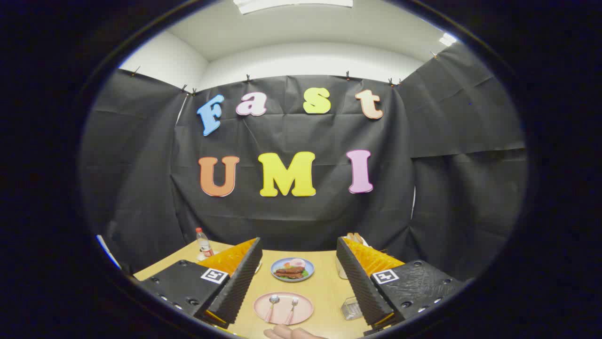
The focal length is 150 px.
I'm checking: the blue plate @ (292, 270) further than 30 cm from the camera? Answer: Yes
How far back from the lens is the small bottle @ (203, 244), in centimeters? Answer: 52.7 cm
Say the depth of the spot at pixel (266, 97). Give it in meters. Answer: 0.952 m
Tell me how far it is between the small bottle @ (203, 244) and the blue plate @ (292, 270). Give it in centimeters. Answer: 44.8 cm
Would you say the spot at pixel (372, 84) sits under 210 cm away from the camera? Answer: Yes
